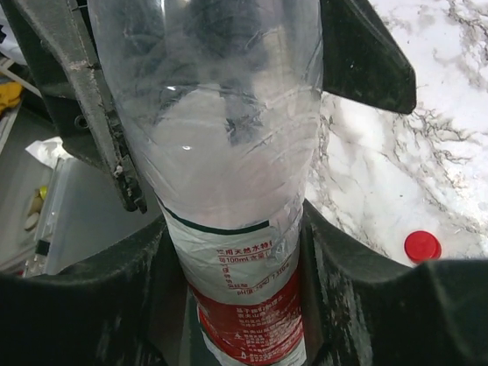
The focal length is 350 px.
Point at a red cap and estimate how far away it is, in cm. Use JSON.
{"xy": [422, 247], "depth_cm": 32.5}
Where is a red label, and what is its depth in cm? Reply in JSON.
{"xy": [257, 334], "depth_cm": 11.7}
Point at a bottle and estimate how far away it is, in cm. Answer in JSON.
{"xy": [208, 31], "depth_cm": 6.1}
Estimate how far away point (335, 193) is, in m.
0.418
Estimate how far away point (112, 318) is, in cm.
6.2
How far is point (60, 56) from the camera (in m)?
0.089
